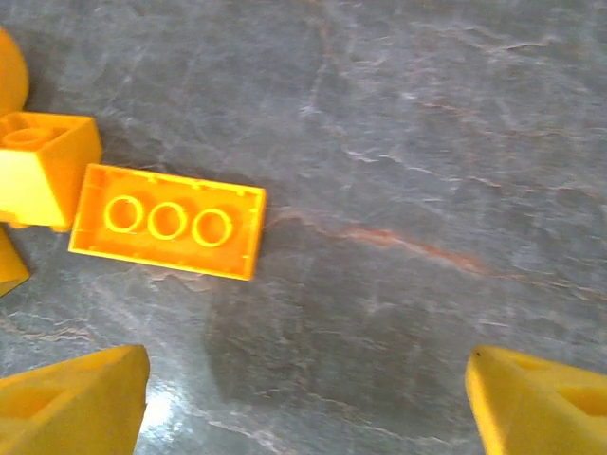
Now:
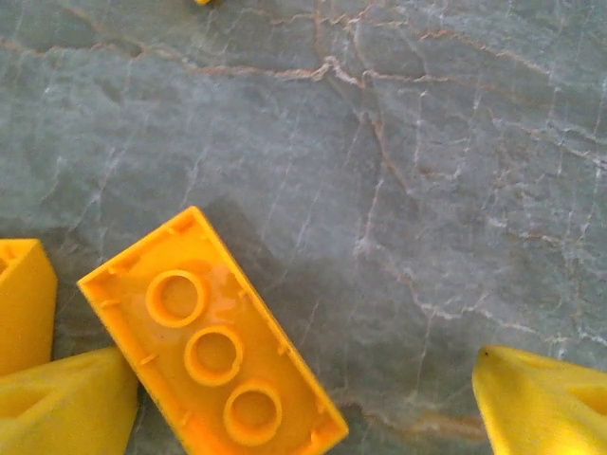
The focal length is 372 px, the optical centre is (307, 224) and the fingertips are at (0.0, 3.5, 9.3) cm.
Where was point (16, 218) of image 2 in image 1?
[77, 92]
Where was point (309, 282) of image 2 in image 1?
[269, 134]
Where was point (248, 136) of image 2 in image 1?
[230, 38]
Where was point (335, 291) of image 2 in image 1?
[287, 141]
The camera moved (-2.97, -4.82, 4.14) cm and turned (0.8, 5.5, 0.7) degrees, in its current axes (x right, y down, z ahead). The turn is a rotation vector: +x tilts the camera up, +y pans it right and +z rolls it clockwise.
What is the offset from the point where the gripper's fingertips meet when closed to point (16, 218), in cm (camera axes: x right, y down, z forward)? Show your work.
Match in image 1: (77, 92)
Lens distortion: small
Without the rotation = (77, 92) rotated by (-0.8, -5.5, -0.7) degrees = (24, 92)
Parallax in y = 92 - 218 = -126 px
Pixels from centre = 92 - 224 = -132 px
Depth = (focal length · move down - pixels from centre · move ahead) / parallax = (372 · (-4.82) - (-132) · 4.14) / (-126) = (-1793.04 - (-546.48)) / (-126) = -1246.56 / (-126) = 9.9 cm
Right of the camera = (x - centre x) · depth / focal length = (16 - 307) · 9.9 / 372 = -7.7 cm
Down from the camera = (y - centre y) · depth / focal length = (218 - 224) · 9.9 / 372 = -0.2 cm
From the fingertips = (right, down, depth) - fingertips = (-7.7, -0.2, 9.9) - (0.0, 3.5, 9.3) = (-7.7, -3.7, 0.6) cm
Between the fingers? no
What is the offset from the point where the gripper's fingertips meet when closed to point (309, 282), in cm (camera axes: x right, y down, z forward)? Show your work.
Match in image 1: (269, 134)
Lens distortion: small
Without the rotation = (269, 134) rotated by (-0.8, -5.5, -0.7) degrees = (232, 139)
Parallax in y = 139 - 282 = -143 px
Pixels from centre = 139 - 224 = -85 px
Depth = (focal length · move down - pixels from centre · move ahead) / parallax = (372 · (-4.82) - (-85) · 4.14) / (-143) = (-1793.04 - (-351.9)) / (-143) = -1441.14 / (-143) = 10.1 cm
Right of the camera = (x - centre x) · depth / focal length = (309 - 307) · 10.1 / 372 = 0.1 cm
Down from the camera = (y - centre y) · depth / focal length = (282 - 224) · 10.1 / 372 = 1.6 cm
From the fingertips = (right, down, depth) - fingertips = (0.1, 1.6, 10.1) - (0.0, 3.5, 9.3) = (0.1, -1.9, 0.8) cm
Between the fingers? no
